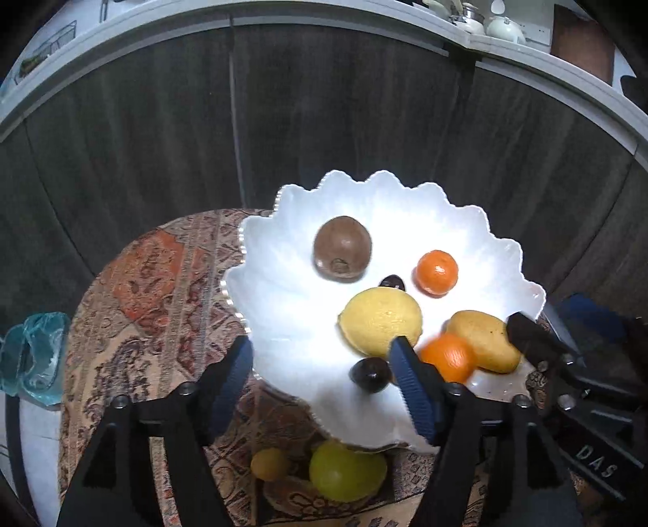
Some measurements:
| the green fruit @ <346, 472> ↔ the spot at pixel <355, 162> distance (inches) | 18.9 |
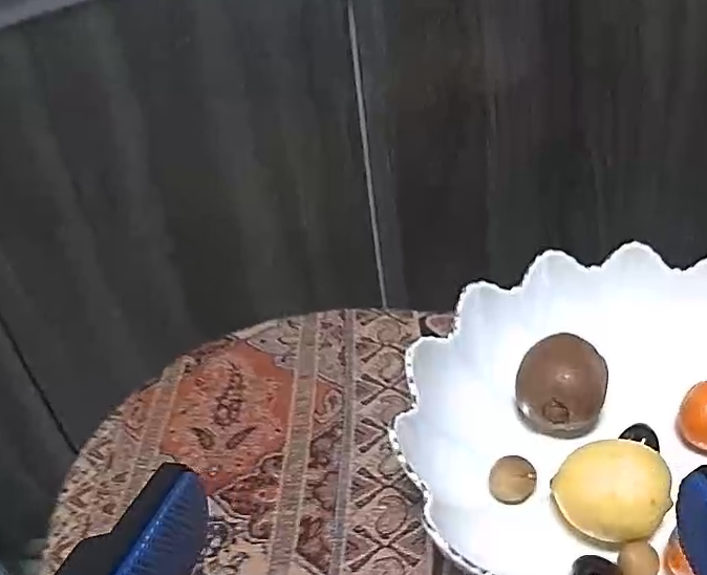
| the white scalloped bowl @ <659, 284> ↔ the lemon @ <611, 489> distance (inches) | 7.0 |
